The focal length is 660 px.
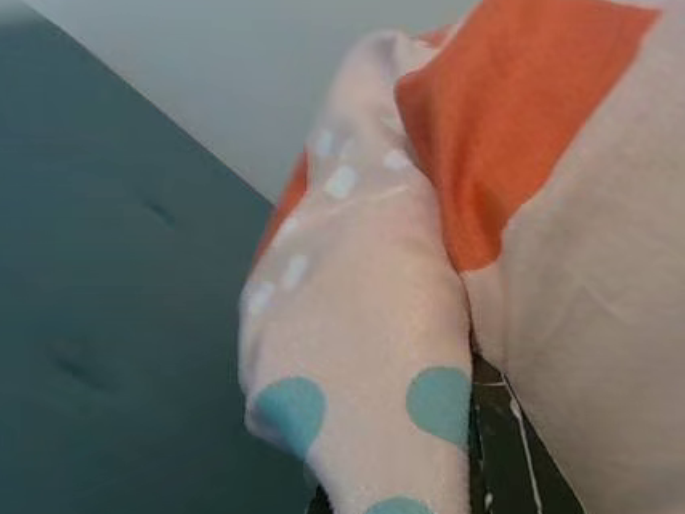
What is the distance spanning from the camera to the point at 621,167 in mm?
91

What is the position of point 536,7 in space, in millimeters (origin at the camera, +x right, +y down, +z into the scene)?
(35, -45, 119)

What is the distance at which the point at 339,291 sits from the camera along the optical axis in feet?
0.302

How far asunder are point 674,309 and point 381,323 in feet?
0.121

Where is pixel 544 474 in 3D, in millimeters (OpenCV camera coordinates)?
(22, 24, 70)

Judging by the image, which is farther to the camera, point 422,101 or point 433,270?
point 422,101

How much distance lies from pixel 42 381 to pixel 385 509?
0.239 m

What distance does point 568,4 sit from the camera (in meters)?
0.112

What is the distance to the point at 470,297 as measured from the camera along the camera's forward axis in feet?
0.311

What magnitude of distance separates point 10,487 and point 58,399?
0.049 metres

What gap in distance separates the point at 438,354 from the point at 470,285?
1.6cm

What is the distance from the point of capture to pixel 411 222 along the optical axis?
10.3 centimetres

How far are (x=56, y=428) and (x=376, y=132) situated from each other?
192 millimetres

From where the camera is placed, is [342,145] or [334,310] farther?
[342,145]

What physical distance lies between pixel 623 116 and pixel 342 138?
53mm

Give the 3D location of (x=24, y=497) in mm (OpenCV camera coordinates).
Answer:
(-107, 81, 223)

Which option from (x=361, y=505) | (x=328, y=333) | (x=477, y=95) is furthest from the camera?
(x=477, y=95)

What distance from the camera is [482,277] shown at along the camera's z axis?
0.315 feet

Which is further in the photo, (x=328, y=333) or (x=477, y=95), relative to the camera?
(x=477, y=95)

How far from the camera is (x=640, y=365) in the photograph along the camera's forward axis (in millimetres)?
79

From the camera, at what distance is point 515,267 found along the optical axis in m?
0.095

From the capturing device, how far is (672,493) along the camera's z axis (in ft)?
0.238

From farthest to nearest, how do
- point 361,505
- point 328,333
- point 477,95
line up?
point 477,95 > point 328,333 > point 361,505
